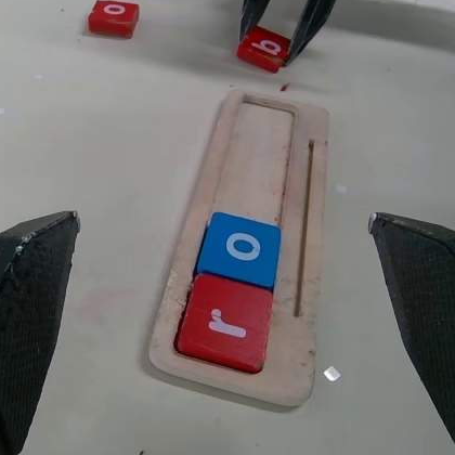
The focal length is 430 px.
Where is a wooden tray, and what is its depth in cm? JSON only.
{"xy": [262, 173], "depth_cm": 21.9}
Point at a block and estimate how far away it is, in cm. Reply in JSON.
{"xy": [223, 330], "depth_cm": 15.3}
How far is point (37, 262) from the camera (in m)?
0.08
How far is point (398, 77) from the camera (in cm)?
28.8
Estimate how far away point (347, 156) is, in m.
0.23
